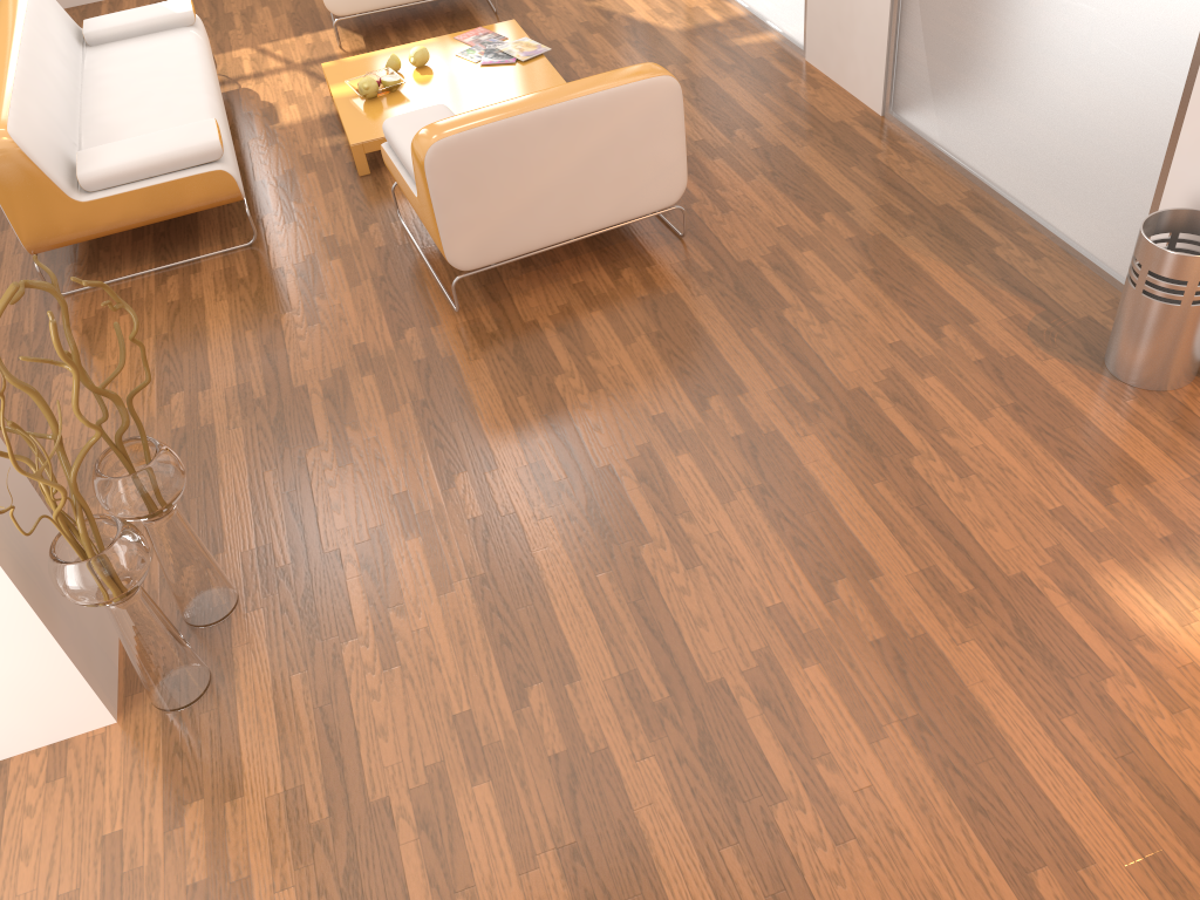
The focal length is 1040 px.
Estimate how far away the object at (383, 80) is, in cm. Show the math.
Edges: (352, 90), (402, 75)
Real span ≈ 24.2 cm
Span in pixels = sqrt((402 - 352)^2 + (90 - 75)^2) = 52 px
Distance = focal length * real span / span in pixels = 1040 * 24.2 / 52 = 484.0 cm
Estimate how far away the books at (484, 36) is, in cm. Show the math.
Edges: (456, 40), (502, 34)
Real span ≈ 22.9 cm
Span in pixels = sqrt((502 - 456)^2 + (40 - 34)^2) = 46 px
Distance = focal length * real span / span in pixels = 1040 * 22.9 / 46 = 517.7 cm
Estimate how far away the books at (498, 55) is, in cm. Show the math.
Edges: (480, 62), (517, 60)
Real span ≈ 17.6 cm
Span in pixels = sqrt((517 - 480)^2 + (62 - 60)^2) = 37 px
Distance = focal length * real span / span in pixels = 1040 * 17.6 / 37 = 494.7 cm
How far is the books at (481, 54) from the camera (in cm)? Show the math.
Edges: (458, 57), (513, 57)
Real span ≈ 26.8 cm
Span in pixels = 513 - 458 = 55 px
Distance = focal length * real span / span in pixels = 1040 * 26.8 / 55 = 506.8 cm
